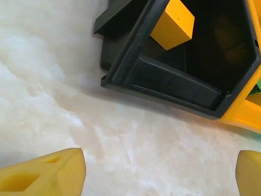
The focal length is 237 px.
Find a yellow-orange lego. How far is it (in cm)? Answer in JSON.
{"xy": [171, 22], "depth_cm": 20.8}
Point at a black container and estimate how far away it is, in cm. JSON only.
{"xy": [151, 73], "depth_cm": 15.7}
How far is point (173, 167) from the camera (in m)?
0.198
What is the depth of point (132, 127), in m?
0.182
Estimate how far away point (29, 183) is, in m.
0.072
